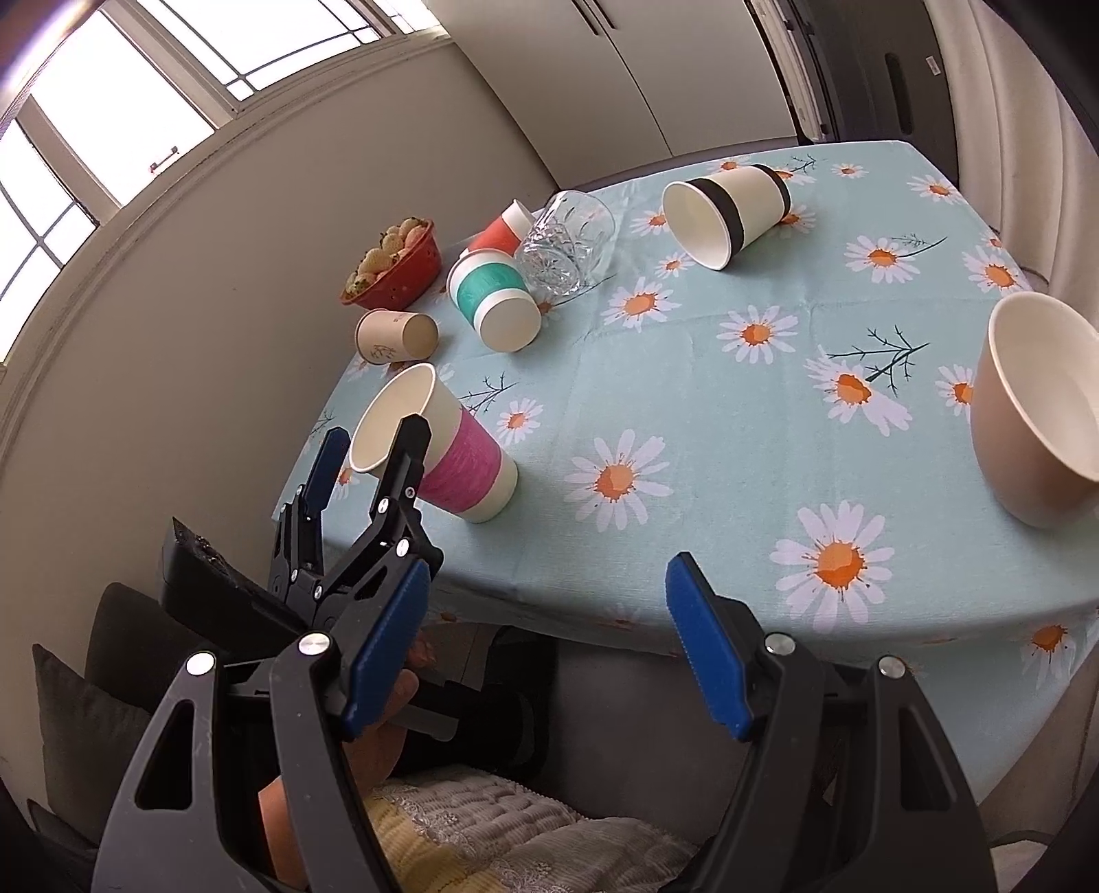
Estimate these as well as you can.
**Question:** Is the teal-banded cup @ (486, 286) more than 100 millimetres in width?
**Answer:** No.

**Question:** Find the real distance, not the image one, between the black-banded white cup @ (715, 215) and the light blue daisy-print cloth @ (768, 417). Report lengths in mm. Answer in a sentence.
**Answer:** The Euclidean distance from the black-banded white cup @ (715, 215) to the light blue daisy-print cloth @ (768, 417) measures 149 millimetres.

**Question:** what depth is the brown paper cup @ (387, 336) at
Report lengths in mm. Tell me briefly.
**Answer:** The depth of the brown paper cup @ (387, 336) is 425 millimetres.

